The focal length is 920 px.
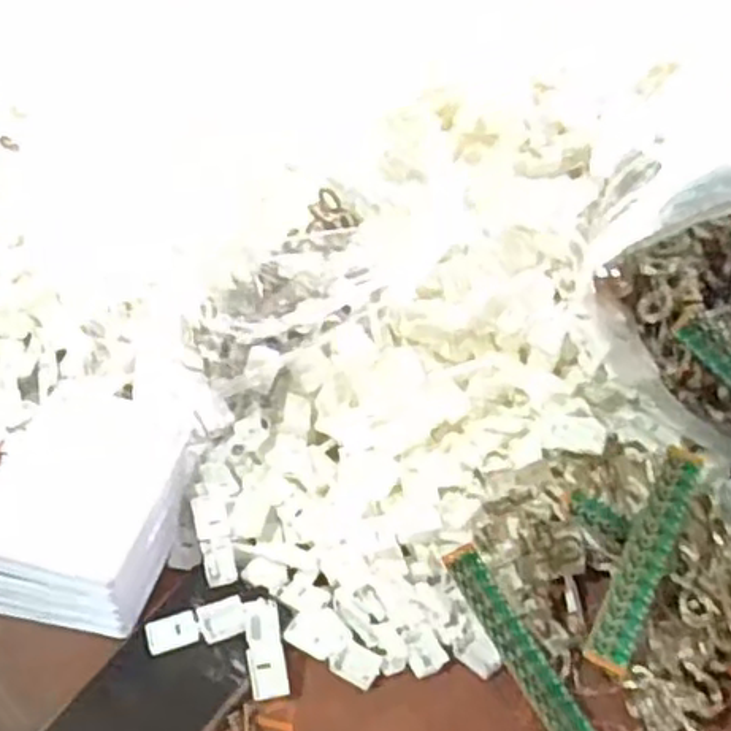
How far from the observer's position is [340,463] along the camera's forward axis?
580 mm

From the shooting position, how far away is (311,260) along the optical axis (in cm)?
63.9

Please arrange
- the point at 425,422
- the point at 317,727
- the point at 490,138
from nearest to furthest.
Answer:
the point at 317,727
the point at 425,422
the point at 490,138

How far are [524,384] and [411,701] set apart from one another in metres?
0.209

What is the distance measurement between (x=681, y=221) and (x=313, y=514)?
11.18 inches

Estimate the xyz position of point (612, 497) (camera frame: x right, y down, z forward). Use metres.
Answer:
(0.148, 0.079, 0.553)

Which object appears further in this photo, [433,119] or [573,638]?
[433,119]

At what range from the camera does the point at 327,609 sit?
534 mm

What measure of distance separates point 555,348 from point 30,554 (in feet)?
1.126

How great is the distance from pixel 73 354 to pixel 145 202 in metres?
0.143

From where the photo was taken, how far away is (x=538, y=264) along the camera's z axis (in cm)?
64.7

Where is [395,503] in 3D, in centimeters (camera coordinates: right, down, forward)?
(1.8, 8.3, 55.4)

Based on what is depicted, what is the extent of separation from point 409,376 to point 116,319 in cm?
27.1

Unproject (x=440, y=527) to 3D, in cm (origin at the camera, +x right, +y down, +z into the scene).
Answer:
(4.3, 9.4, 53.2)

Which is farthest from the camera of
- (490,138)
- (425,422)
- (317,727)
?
(490,138)

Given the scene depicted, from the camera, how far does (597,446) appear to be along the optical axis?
516 mm

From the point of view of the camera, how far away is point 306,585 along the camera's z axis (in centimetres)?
55.1

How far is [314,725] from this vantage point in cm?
48.8

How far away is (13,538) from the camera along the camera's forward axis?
20.22 inches

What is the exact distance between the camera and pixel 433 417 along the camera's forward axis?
1.880 feet

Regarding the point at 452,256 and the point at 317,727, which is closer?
the point at 317,727

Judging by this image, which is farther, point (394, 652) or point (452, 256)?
point (452, 256)

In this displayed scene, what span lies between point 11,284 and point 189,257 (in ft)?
0.470
